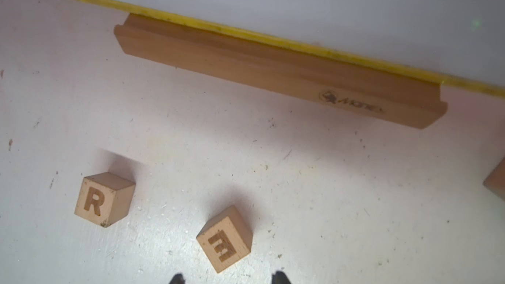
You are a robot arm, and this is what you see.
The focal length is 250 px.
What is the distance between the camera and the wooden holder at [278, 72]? Roughly 14.6 centimeters.
